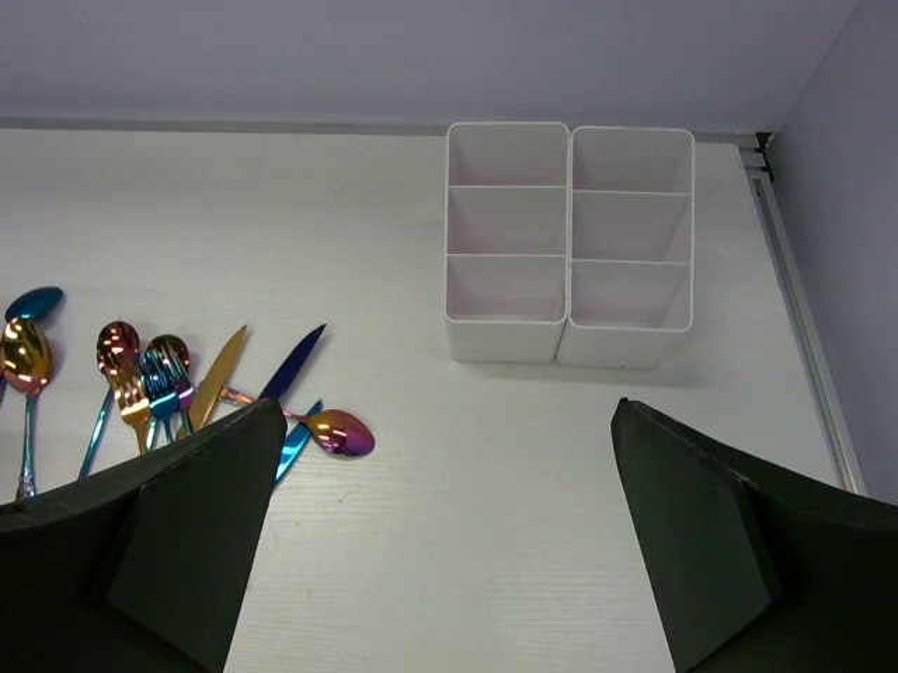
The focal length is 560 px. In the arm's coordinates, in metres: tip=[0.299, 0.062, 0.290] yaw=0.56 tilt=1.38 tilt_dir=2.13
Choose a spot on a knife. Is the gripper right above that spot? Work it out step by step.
Knife: at (278, 384)
Where the gripper would land: (454, 562)
Error right in the picture ≈ -0.149 m
Error up in the picture ≈ 0.139 m
Picture right, in the arm's axes = (cos(yaw), sin(yaw)) = (cos(0.56), sin(0.56)) = (0.847, 0.531)
Picture up, in the arm's axes = (-sin(yaw), cos(yaw)) = (-0.531, 0.847)
Move = error right * picture right + error up * picture up = -0.149 * (0.847, 0.531) + 0.139 * (-0.531, 0.847) = (-0.200, 0.039) m
Target = tip + move = (0.299, 0.062) + (-0.200, 0.039) = (0.099, 0.101) m
Length of the move = sqrt((-0.200)^2 + 0.039^2) = 0.204 m
Lined up (within 0.02 m)? 0.204 >= 0.02, so no
